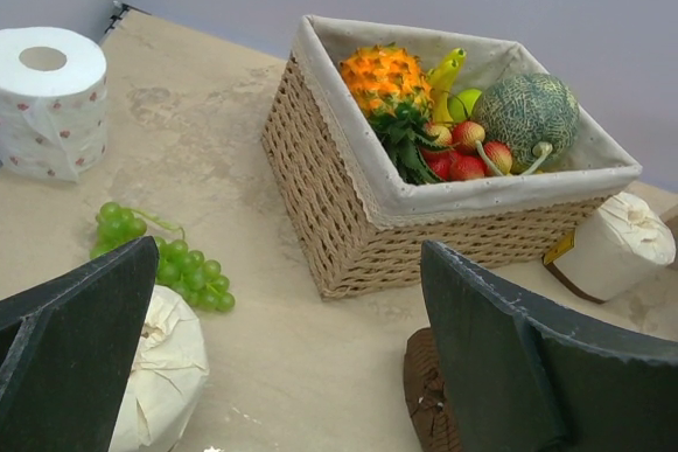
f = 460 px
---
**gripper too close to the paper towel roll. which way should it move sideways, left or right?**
right

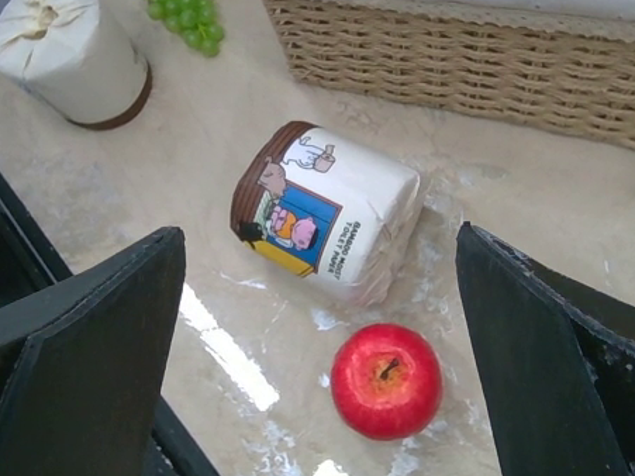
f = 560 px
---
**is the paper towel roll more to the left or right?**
left

